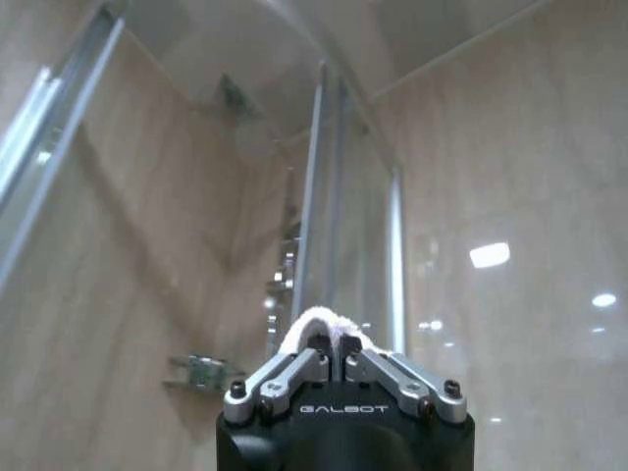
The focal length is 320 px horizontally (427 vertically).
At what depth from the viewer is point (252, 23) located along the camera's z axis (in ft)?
3.98

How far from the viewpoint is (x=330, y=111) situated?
855mm

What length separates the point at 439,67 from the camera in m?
1.24

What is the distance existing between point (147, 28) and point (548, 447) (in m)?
1.64

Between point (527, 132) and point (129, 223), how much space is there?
1.37 metres

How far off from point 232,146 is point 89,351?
94.0 centimetres

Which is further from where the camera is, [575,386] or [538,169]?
[538,169]

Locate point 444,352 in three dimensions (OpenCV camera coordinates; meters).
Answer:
(0.351, 0.229, 0.875)

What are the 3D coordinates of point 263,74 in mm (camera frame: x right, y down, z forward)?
(-227, -534, 1360)

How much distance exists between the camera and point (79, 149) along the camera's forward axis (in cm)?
109.6

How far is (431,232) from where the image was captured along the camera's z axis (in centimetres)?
102.2

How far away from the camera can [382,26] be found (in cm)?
117.7

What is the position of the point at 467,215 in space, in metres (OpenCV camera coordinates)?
(0.461, -0.059, 0.976)

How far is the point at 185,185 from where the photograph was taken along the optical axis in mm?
1415

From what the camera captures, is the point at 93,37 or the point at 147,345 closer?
the point at 93,37

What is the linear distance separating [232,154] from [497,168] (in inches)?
48.07

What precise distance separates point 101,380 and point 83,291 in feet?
0.73

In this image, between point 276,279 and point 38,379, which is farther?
point 276,279

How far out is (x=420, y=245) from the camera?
102.7cm

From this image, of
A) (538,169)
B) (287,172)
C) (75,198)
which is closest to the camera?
(538,169)

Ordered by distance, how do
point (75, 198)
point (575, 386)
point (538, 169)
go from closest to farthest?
1. point (575, 386)
2. point (538, 169)
3. point (75, 198)

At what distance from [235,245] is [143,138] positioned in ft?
1.71

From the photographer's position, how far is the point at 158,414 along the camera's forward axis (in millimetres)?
1163
